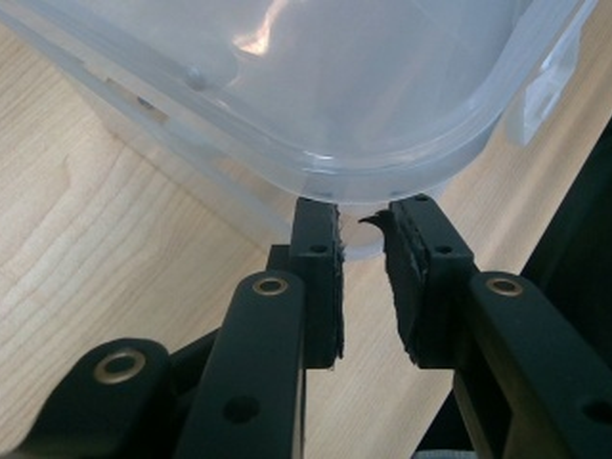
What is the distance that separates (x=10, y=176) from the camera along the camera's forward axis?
0.238 meters

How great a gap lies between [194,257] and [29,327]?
9.0 centimetres

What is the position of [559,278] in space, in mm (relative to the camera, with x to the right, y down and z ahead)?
(171, 33, 269)

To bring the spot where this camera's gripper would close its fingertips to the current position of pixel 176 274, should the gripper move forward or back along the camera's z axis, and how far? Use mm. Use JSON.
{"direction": "forward", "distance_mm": 130}

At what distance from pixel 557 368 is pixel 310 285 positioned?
0.152 feet

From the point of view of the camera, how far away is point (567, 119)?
0.287m

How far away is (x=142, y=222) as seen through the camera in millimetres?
241

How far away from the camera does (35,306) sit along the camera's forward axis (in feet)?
0.744

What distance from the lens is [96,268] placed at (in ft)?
0.767

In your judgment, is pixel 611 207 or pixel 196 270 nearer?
pixel 196 270

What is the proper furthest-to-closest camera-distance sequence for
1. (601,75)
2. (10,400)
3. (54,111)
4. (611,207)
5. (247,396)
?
(601,75) > (611,207) > (54,111) > (10,400) > (247,396)

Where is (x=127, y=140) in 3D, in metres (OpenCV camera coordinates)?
(-0.102, -0.051, 0.243)

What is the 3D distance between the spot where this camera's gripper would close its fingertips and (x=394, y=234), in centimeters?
1.3

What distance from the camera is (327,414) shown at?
0.762 feet

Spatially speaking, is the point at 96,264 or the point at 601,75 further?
the point at 601,75

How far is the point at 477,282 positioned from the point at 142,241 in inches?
8.05

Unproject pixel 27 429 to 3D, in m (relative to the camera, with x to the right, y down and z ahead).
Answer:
(-0.139, 0.100, 0.215)

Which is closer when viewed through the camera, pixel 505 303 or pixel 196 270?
pixel 505 303

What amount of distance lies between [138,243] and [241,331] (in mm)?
191

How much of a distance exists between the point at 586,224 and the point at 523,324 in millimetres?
264

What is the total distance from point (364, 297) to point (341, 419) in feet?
0.229

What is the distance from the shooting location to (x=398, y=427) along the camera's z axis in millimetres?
235

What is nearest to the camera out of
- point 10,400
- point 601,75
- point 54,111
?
point 10,400

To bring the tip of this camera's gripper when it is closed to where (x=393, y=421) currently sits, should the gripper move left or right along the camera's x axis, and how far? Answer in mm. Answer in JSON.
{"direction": "right", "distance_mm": 39}

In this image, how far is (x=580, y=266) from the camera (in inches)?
10.31

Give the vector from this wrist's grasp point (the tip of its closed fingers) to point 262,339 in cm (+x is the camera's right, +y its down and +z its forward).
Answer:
(-1.8, 2.2, -4.2)

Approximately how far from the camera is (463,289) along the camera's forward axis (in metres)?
0.079
